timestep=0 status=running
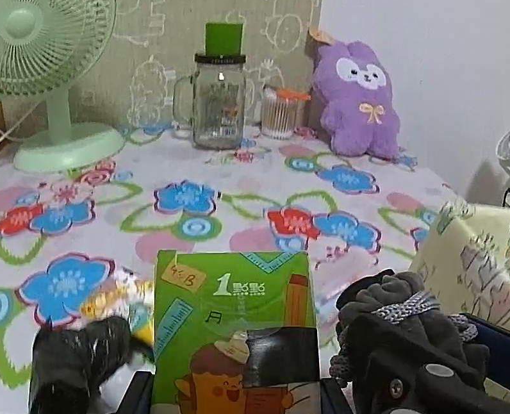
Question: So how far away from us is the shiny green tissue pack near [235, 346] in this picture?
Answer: Approx. 0.107 meters

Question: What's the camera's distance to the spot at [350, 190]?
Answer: Approx. 0.488 meters

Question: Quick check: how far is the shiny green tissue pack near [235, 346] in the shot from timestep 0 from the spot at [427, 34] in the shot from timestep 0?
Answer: Approx. 0.776 meters

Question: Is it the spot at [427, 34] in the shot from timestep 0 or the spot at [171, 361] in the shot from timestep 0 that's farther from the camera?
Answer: The spot at [427, 34] in the shot from timestep 0

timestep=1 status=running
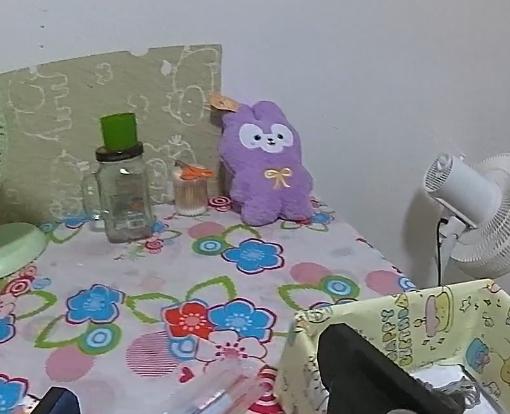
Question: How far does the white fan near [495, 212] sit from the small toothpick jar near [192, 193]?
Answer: Approx. 0.600 meters

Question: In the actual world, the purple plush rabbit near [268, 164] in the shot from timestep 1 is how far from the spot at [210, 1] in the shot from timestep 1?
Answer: Approx. 0.306 meters

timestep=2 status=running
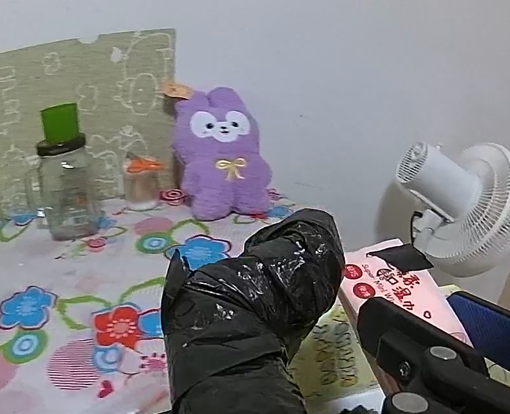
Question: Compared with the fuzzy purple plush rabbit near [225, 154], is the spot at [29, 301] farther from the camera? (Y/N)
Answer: N

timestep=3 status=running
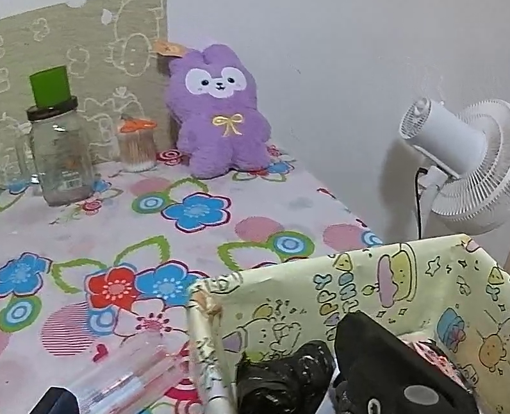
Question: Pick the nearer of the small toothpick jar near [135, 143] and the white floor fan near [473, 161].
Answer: The small toothpick jar

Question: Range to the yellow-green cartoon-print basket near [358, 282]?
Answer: Approx. 0.231 meters

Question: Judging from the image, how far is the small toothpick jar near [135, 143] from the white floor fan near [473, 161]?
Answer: Approx. 0.586 meters

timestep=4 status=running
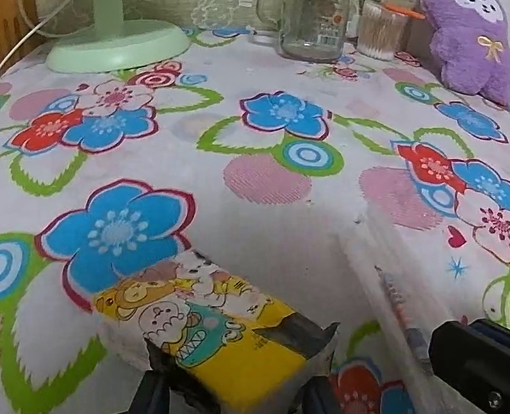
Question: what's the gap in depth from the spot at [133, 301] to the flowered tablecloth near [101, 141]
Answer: Approx. 0.145 meters

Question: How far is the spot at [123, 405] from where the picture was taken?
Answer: Approx. 0.125 meters

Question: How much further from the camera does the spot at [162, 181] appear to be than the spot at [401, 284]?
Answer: Approx. 0.048 meters

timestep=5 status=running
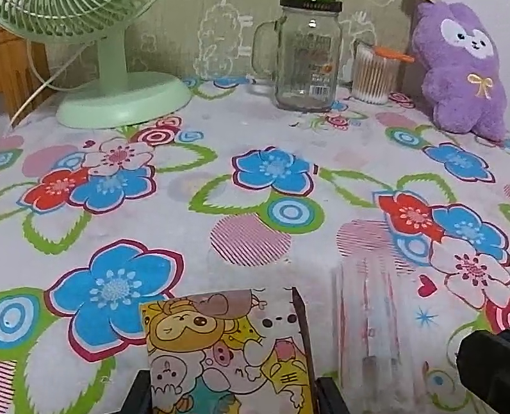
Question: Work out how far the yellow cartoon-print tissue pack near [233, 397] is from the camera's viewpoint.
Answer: Approx. 0.092 meters

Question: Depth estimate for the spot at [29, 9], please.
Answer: Approx. 0.300 meters

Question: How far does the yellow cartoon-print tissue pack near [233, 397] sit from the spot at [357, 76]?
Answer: Approx. 0.516 meters

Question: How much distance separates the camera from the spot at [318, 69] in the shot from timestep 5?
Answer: Approx. 0.439 meters

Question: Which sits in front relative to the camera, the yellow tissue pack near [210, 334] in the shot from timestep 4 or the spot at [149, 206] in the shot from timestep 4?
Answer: The yellow tissue pack near [210, 334] in the shot from timestep 4

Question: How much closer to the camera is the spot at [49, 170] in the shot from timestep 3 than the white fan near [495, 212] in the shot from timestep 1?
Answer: 0.234 meters

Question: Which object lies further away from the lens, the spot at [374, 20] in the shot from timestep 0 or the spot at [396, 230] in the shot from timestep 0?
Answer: The spot at [374, 20] in the shot from timestep 0

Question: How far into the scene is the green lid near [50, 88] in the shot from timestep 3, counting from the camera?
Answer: Approx. 0.444 meters

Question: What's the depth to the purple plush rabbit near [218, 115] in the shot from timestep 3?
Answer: Approx. 0.545 meters

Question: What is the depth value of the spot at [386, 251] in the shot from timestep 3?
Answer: Approx. 0.231 meters

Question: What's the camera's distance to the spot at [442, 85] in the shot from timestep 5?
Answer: Approx. 0.468 meters

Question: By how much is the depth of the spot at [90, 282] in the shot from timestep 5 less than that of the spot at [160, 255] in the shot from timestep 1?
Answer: 0.309 meters

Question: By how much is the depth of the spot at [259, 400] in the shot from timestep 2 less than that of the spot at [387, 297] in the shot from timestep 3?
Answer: 0.176 meters

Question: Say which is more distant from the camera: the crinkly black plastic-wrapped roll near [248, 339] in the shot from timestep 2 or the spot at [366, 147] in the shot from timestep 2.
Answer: The spot at [366, 147] in the shot from timestep 2

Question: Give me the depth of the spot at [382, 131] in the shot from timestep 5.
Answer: Approx. 0.440 meters

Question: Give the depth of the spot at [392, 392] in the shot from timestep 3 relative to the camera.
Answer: Approx. 0.074 meters

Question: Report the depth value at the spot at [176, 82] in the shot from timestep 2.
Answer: Approx. 0.631 meters

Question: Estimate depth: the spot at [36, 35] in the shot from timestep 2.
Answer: Approx. 0.516 meters

